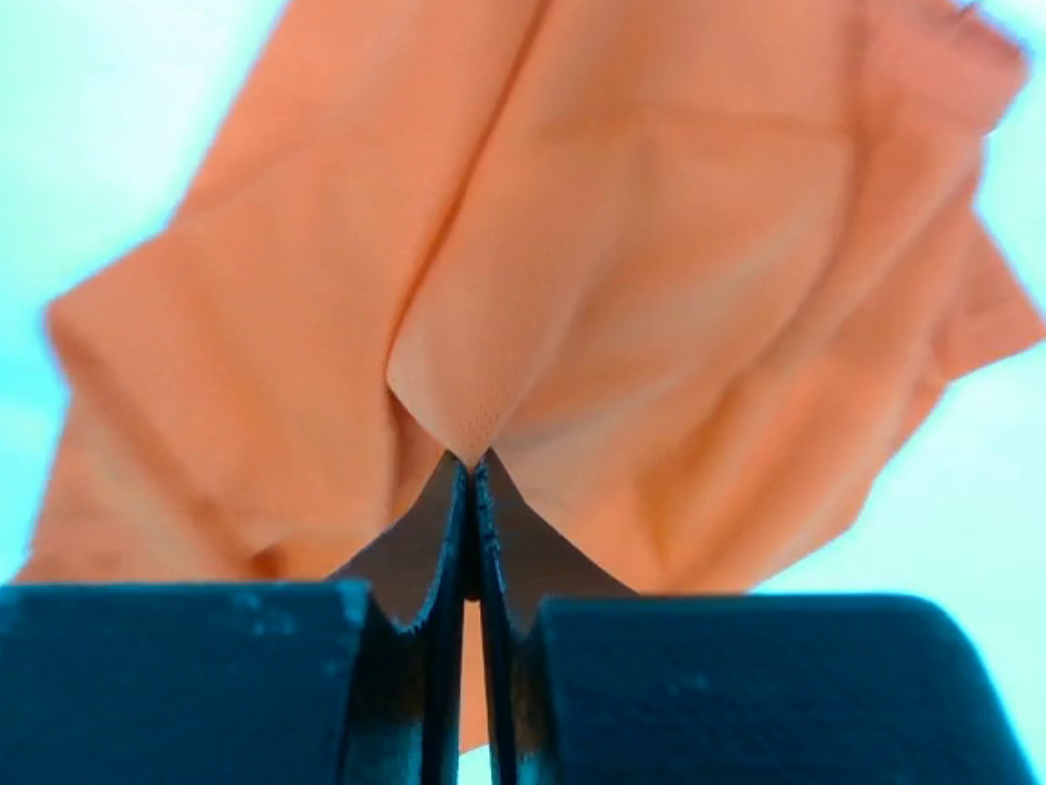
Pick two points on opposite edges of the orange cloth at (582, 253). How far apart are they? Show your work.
Physical size ≈ 31.3 cm
Edges: (131, 253), (997, 253)
Size in pixels = 997 − 131 = 866 px
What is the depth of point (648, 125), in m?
0.23
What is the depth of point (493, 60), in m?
0.23
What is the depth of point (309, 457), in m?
0.29
